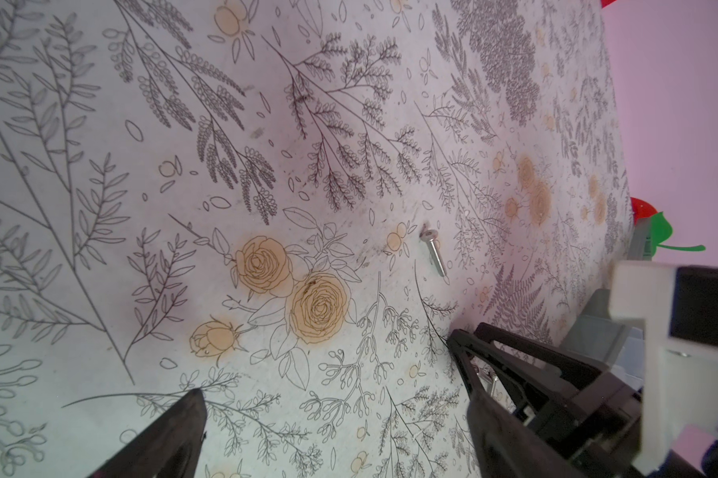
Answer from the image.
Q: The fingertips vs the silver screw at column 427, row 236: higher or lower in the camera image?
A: lower
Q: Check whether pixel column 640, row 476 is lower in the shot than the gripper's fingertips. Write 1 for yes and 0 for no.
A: 1
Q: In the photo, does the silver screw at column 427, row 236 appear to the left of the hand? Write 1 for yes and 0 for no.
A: 0
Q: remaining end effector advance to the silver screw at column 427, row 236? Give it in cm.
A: 10.8 cm
